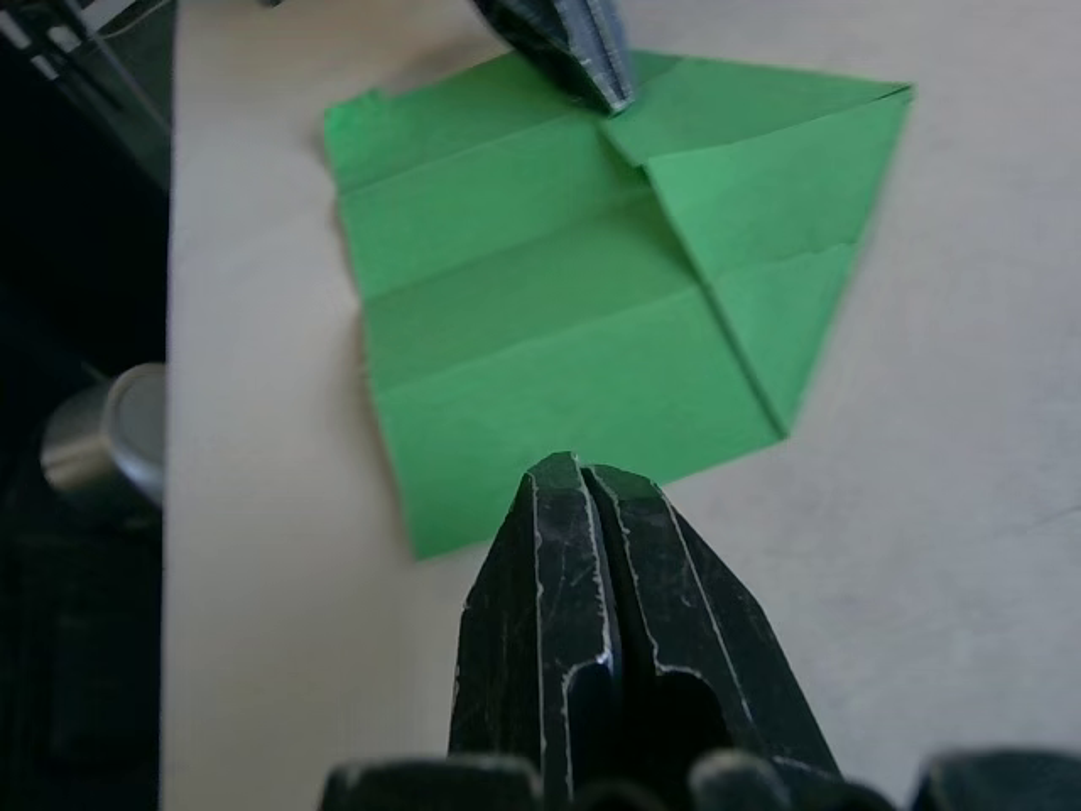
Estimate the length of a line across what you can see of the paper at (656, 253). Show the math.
True size ≈ 12.1 cm
Opposite edges: (367, 333), (875, 194)
Size in the image = √((875 − 367)² + (333 − 194)²) = 527 px
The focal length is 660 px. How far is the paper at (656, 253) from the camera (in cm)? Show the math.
Distance from the camera = focal length × true size / size in the image = 660 × 12.1 / 527 = 15.2 cm
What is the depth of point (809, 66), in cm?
17.3
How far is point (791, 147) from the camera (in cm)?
15.9
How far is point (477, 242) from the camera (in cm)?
17.2
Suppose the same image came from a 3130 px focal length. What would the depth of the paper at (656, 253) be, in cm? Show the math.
Distance from the camera = focal length × true size / size in the image = 3130 × 12.1 / 527 = 71.9 cm
